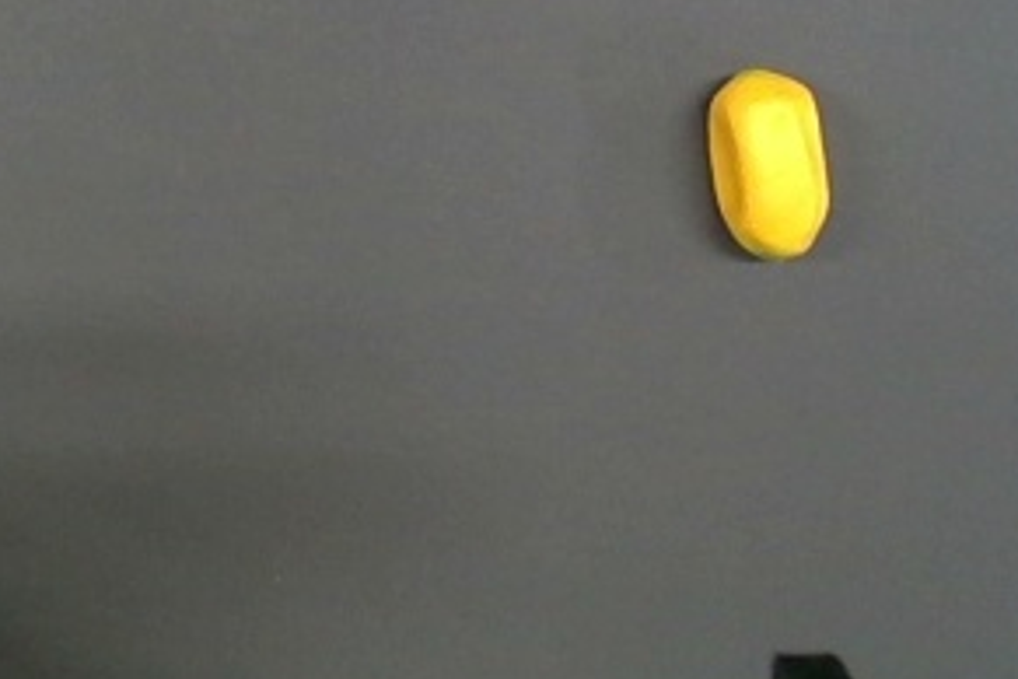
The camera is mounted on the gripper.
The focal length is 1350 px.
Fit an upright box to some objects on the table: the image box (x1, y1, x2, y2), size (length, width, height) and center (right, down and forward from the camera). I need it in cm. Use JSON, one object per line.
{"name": "yellow object", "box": [707, 70, 829, 259], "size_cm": [7.9, 4.4, 4.8], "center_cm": [10.9, -7.7, 58.2]}

